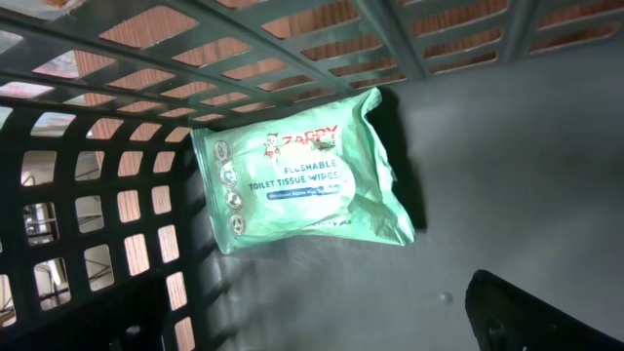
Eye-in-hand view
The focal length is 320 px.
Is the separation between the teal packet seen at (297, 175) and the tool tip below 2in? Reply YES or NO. NO
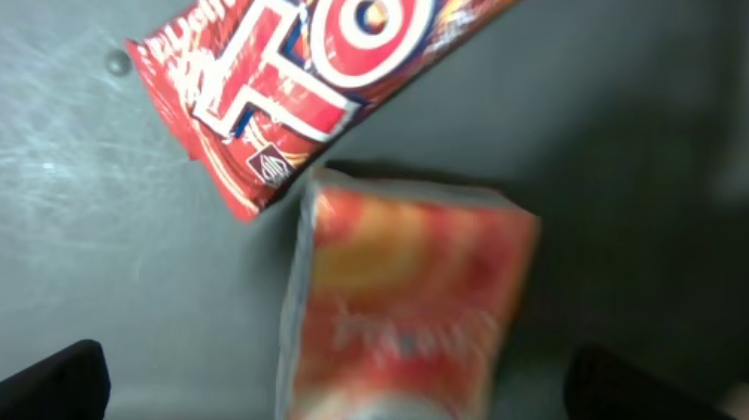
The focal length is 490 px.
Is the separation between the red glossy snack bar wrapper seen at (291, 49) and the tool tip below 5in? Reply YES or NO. YES
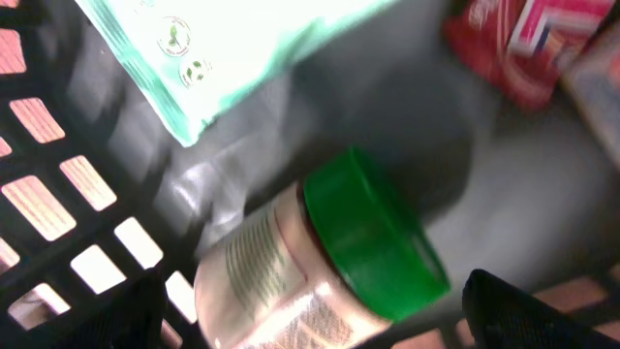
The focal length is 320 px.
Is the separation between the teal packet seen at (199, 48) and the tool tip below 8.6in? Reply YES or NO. YES
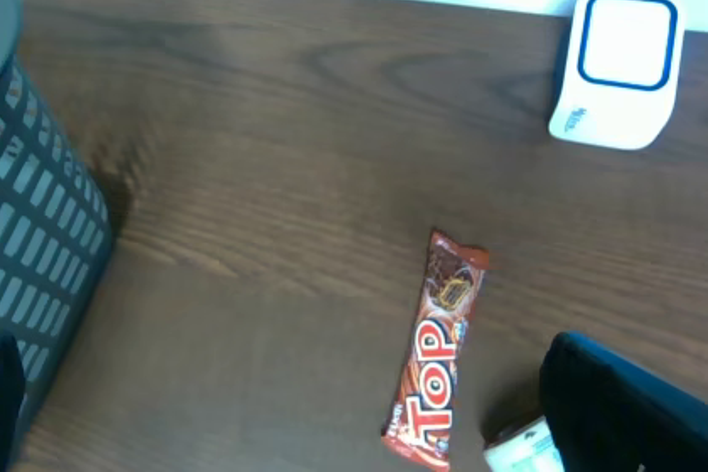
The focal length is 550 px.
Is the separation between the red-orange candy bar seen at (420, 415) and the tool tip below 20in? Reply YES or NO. YES
